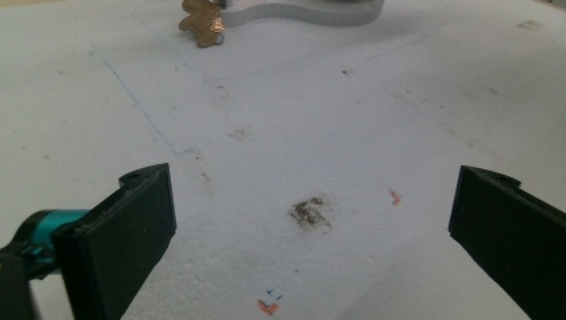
1. What is the distance between the camera and the point at (134, 79)? Round it.
0.22 metres
2. Along the viewing direction, how far away is the point at (563, 178)? Round it.
0.21 metres
3. Estimate depth: the point at (414, 199). Round it.
0.18 metres
